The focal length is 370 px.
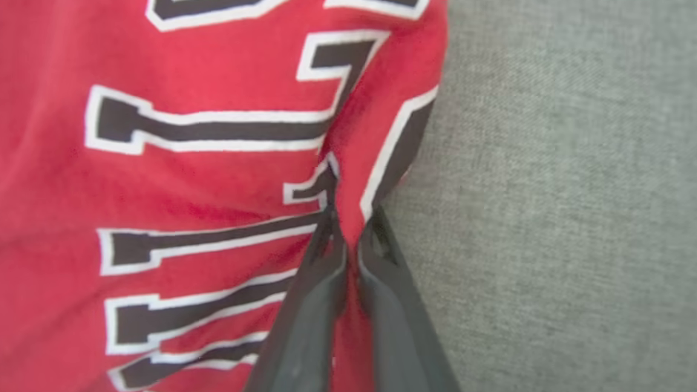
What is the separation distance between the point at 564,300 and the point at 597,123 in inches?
1.98

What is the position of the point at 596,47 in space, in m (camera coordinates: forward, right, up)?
(0.102, 0.072, 0.043)

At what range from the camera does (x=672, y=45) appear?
0.099 m

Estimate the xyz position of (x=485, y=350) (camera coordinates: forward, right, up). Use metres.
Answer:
(0.098, 0.038, -0.042)

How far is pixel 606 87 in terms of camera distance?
0.326ft

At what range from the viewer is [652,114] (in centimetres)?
9.7

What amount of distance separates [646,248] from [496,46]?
0.070 meters

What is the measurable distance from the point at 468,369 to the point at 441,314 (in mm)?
17

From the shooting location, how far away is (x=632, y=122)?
0.097 m

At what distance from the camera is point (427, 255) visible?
0.103 metres

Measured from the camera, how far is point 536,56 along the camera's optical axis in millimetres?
104

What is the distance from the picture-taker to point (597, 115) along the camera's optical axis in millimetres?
99

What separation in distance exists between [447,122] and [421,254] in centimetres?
3.9

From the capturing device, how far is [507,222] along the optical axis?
0.099m

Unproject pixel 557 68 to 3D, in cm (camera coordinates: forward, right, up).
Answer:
(10.2, 6.0, 3.7)

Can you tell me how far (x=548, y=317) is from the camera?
9.5 centimetres

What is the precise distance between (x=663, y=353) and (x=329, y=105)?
0.109 metres

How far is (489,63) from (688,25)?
0.197ft
